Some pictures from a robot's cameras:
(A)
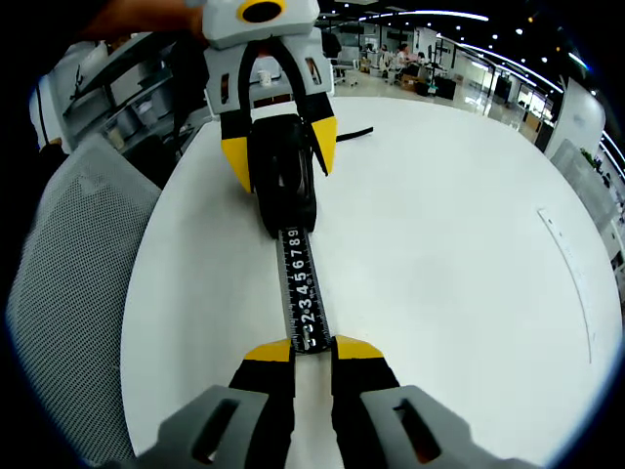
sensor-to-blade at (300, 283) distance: 13.7 cm
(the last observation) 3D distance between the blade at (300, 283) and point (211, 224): 12.1 cm
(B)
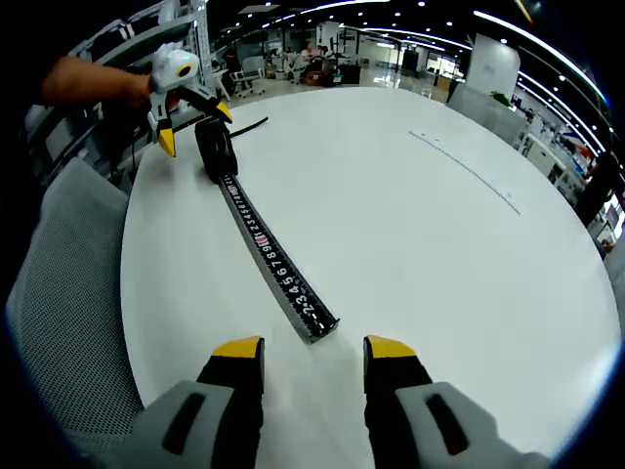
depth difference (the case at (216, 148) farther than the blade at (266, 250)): 5.7 cm
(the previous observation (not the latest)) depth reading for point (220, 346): 12.4 cm
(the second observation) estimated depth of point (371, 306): 16.2 cm
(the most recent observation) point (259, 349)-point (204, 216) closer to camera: point (259, 349)
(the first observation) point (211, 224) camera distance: 19.2 cm
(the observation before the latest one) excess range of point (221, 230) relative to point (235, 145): 4.8 cm
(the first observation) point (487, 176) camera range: 23.2 cm
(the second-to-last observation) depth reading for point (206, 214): 20.2 cm
